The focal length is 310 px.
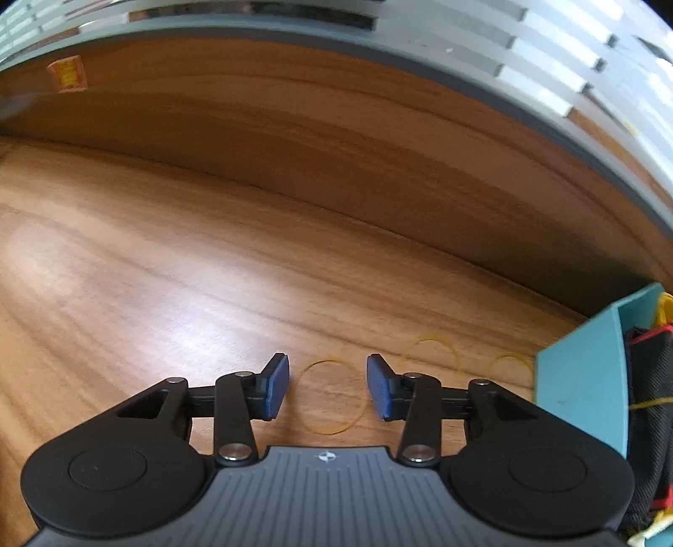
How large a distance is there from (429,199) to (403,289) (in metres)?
0.063

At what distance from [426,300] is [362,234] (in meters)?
0.064

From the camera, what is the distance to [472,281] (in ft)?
0.698

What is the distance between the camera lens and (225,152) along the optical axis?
0.207 m

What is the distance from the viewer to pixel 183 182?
22.0cm

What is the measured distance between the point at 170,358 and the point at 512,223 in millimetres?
231

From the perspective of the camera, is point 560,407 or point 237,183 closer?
point 560,407

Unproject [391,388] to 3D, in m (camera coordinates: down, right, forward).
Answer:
(0.033, 0.019, 0.099)

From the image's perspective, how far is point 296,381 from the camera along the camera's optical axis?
160 mm

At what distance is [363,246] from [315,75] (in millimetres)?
116

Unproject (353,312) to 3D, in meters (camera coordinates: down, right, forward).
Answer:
(0.015, 0.012, 0.186)

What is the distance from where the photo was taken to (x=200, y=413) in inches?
3.37

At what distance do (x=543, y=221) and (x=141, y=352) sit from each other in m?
0.265

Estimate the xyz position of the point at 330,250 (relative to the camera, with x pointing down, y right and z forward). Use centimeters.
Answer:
(-2.4, -0.2, 20.6)

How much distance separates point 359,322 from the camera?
18.3cm

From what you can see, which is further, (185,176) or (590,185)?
(185,176)

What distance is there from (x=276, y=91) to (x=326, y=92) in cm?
3.1

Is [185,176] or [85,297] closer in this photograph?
[85,297]

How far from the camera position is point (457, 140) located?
0.505 feet

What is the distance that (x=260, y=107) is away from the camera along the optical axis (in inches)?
6.72

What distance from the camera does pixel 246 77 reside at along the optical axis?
0.504ft
